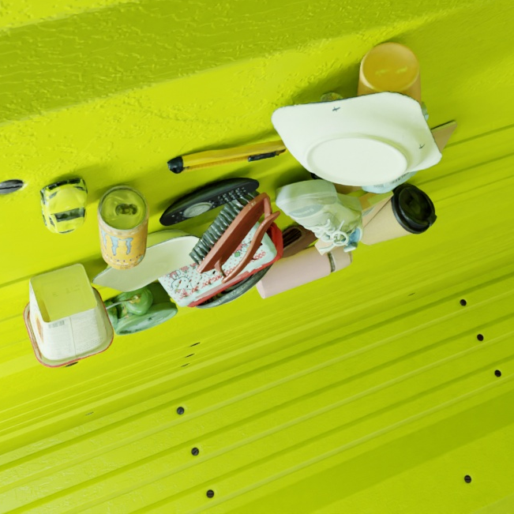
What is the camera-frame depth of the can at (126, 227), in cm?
86.6
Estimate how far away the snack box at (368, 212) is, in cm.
126.4
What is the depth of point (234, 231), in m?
0.96
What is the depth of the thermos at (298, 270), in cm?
145.4
